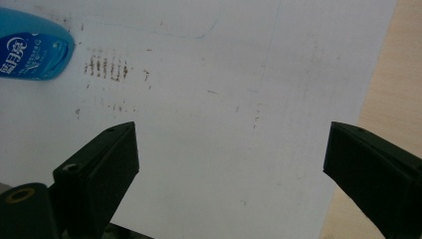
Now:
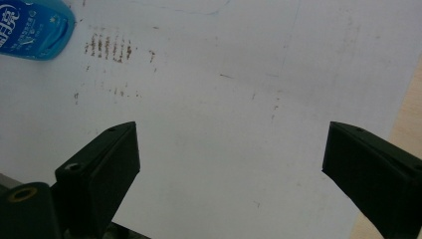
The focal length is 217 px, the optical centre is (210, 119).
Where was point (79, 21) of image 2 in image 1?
[78, 44]
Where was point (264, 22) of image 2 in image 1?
[244, 45]
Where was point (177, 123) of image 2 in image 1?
[171, 135]
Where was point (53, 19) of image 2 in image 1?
[55, 45]
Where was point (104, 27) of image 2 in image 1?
[101, 49]
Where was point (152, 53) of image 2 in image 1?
[147, 72]
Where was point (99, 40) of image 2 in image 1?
[97, 61]
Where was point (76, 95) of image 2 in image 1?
[77, 110]
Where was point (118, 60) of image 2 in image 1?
[116, 79]
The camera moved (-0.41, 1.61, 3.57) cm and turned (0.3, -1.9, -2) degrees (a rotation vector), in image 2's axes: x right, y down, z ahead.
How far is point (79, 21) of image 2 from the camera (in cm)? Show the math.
In image 1: (78, 44)
Lens distortion: small
Without the rotation = (78, 44) rotated by (-0.3, 1.9, 2) degrees = (90, 42)
Disparity in y = 42 − 21 = 21 px
Pixels from centre = 42 − 119 = -77 px
Depth = (focal length × move down − pixels from centre × move ahead) ÷ disparity = (217 × 1.61 − (-77) × 3.57) ÷ 21 = (349.37 − (-274.89)) ÷ 21 = 624.26 ÷ 21 = 29.7 cm
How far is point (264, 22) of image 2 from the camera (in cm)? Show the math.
In image 1: (244, 45)
Lens distortion: small
Without the rotation = (244, 45) rotated by (-0.3, 1.9, 2) degrees = (254, 47)
Disparity in y = 47 − 22 = 25 px
Pixels from centre = 47 − 119 = -72 px
Depth = (focal length × move down − pixels from centre × move ahead) ÷ disparity = (217 × 1.61 − (-72) × 3.57) ÷ 25 = (349.37 − (-257.04)) ÷ 25 = 606.41 ÷ 25 = 24.3 cm
